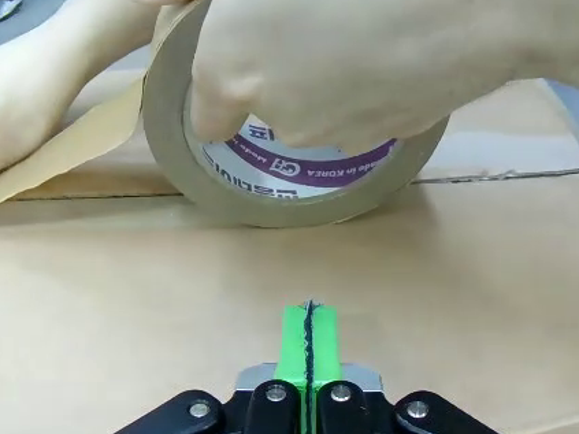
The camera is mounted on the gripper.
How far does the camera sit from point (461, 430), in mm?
90 millimeters.
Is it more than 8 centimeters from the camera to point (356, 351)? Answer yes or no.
Yes.
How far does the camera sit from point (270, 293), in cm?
16.8 centimeters.
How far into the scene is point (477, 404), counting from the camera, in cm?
13.7 centimeters.
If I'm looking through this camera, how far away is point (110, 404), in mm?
137 millimeters.
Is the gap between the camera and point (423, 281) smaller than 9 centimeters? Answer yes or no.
No.
